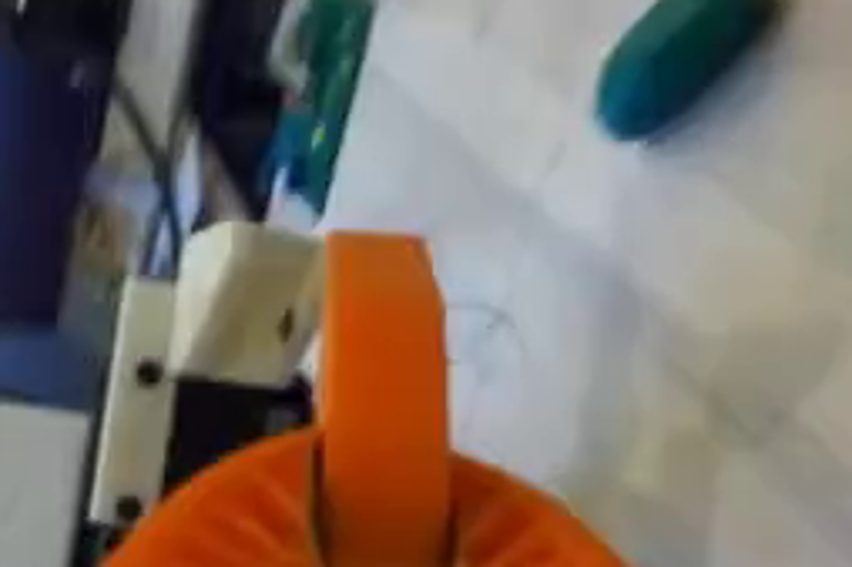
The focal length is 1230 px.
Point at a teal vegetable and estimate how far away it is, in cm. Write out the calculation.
Location: (689, 48)
Edge pixels: (646, 10), (722, 86)
Size in the image = √((722 − 646)² + (86 − 10)²) = 107 px
True size ≈ 3.7 cm
Depth = focal length × true size / size in the image = 1230 × 3.7 / 107 = 42.5 cm
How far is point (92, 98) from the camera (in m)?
1.697
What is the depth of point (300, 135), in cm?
93.7
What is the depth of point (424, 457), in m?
0.181
